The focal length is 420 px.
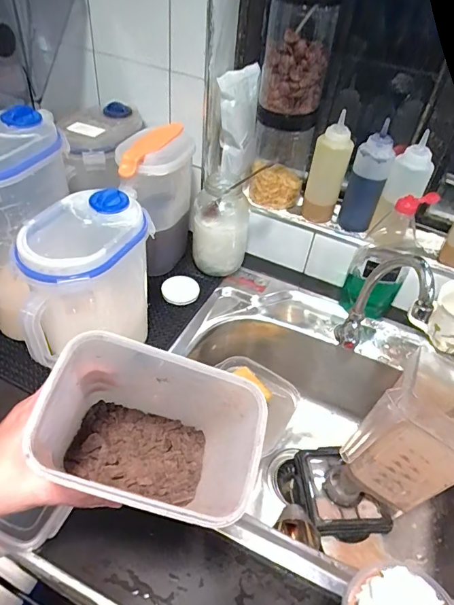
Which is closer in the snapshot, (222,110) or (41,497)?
(41,497)

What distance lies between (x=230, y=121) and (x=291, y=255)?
0.865 feet

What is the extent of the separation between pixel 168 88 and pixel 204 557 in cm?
70.3

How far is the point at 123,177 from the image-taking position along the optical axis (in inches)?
23.36

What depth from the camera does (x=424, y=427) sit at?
1.796ft

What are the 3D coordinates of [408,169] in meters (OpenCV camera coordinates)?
(0.278, -0.203, 0.644)

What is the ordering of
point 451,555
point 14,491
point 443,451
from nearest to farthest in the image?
point 14,491, point 443,451, point 451,555

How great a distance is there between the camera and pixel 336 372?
747 millimetres

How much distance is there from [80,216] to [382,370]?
54.5 centimetres

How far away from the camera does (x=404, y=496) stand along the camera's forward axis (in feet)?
2.016

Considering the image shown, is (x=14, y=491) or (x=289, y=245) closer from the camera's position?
(x=14, y=491)

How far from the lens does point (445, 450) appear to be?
1.788 ft

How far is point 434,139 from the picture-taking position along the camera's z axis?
67.6 cm

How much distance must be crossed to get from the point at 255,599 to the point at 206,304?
0.431 m

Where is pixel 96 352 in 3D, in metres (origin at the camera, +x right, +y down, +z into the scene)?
(-0.097, 0.037, 0.311)

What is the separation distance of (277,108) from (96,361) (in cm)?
50.4

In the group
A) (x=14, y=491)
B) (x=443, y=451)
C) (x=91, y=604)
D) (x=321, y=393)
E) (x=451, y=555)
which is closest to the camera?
(x=14, y=491)

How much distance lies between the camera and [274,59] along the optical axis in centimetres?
62.0

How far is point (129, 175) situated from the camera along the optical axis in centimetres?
59.5

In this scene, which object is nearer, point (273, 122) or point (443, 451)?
point (443, 451)

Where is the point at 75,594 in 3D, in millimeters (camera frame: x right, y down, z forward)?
(-154, 297, 428)

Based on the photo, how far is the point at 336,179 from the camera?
717mm

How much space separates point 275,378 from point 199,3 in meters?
0.672
